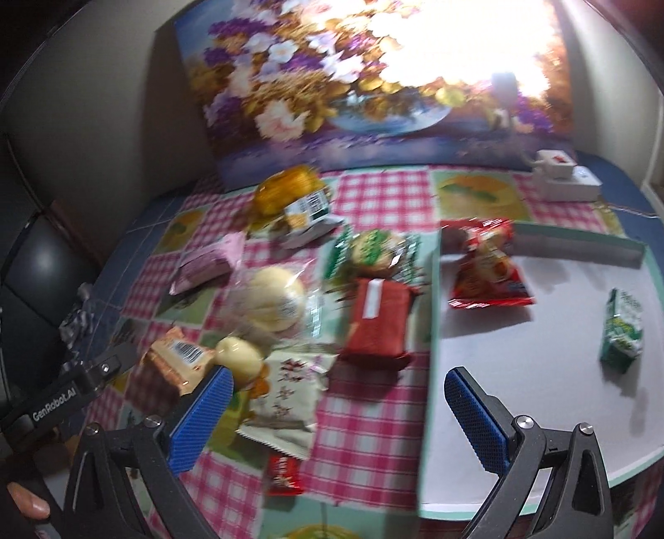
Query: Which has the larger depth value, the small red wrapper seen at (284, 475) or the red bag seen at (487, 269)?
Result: The red bag
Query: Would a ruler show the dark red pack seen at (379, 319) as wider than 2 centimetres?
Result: Yes
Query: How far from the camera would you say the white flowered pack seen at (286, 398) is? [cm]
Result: About 17.4 centimetres
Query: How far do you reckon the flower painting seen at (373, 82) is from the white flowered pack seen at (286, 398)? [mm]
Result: About 370 millimetres
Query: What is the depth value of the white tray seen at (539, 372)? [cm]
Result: About 14.1 centimetres
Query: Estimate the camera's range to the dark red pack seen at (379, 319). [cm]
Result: About 18.2 centimetres
